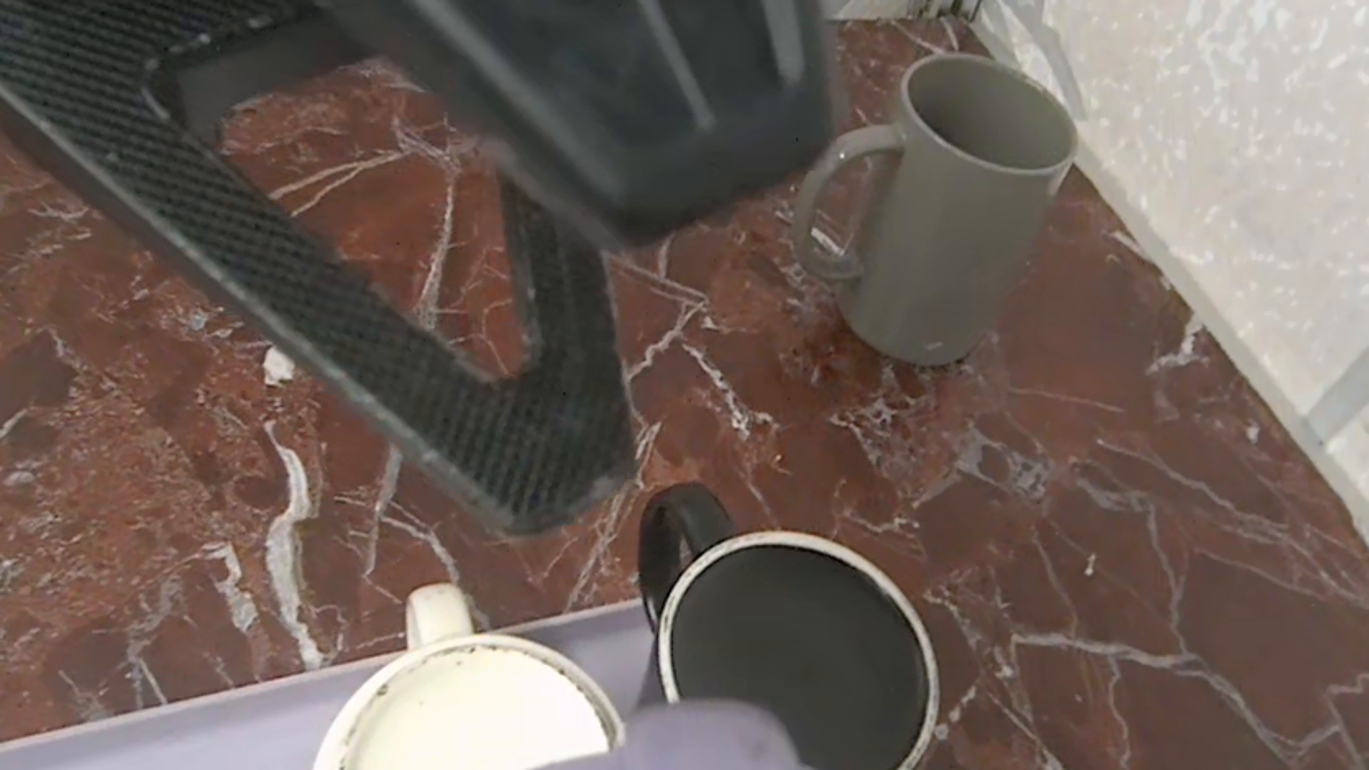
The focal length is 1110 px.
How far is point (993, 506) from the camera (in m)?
0.490
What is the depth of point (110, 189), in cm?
11.0
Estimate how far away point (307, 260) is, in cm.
11.2
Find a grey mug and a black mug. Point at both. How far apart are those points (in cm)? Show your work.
Grey mug: pixel (947, 202), depth ≈ 47.0 cm
Black mug: pixel (787, 664), depth ≈ 30.6 cm
Offset in the image plane ≈ 16.1 cm
Depth offset = 47.0 − 30.6 = 16.4 cm
Distance = √(offset in the image plane² + depth offset²) = √(16.1² + 16.4²) = 23.0 cm
